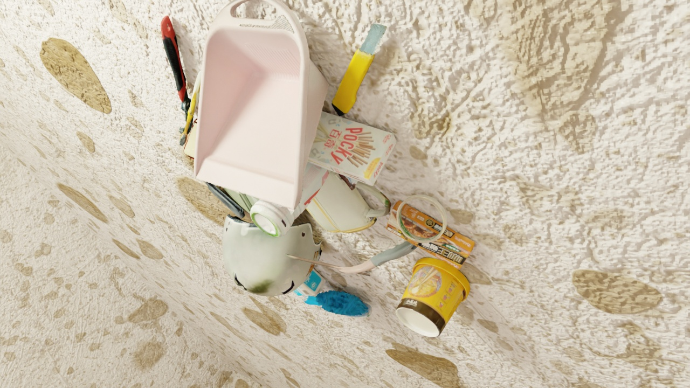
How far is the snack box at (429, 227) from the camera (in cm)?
88.3
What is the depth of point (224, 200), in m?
1.234
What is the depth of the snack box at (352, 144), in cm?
77.8
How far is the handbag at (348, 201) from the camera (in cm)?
92.3
